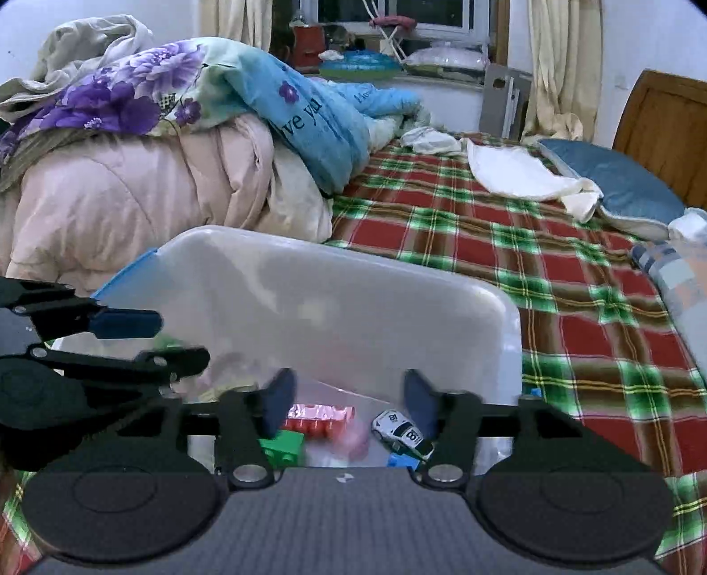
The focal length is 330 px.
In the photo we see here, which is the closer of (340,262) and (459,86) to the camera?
(340,262)

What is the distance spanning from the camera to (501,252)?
0.507 meters

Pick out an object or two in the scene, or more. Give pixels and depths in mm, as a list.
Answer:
- white toy car (401, 430): 252 mm
- red brick (320, 419): 251 mm
- green brick (285, 448): 207 mm

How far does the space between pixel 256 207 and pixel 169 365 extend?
13.99 inches

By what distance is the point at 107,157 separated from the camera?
0.335m

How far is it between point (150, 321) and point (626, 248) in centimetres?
80.2

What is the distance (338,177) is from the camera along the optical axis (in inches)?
22.56

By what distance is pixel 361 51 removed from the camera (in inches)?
66.55

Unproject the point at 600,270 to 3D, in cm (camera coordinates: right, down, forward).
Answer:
(43.4, -3.3, 46.7)

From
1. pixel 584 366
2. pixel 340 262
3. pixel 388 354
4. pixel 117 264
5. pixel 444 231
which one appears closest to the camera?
pixel 340 262

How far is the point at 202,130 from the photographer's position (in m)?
0.397

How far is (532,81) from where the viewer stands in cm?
135.5

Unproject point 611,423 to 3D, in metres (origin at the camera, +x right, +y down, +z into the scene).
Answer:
(0.272, 0.140, 0.249)

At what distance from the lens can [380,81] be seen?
5.437ft

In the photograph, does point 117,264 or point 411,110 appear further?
point 411,110

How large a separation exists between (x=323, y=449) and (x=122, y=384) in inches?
7.36

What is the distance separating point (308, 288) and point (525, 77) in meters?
1.911

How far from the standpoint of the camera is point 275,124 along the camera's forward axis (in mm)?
447
